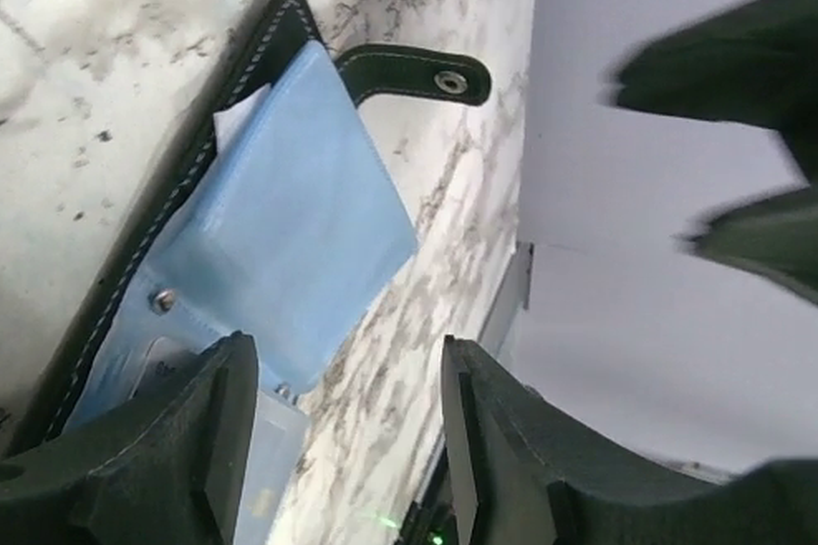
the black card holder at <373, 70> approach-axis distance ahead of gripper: 0.095 m
